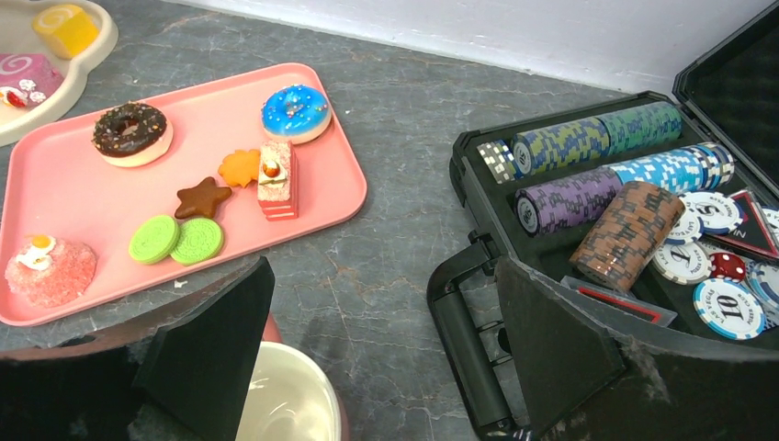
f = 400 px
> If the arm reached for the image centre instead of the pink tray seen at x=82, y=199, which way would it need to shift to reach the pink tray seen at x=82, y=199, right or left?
left
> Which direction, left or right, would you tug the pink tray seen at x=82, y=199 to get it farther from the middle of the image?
left
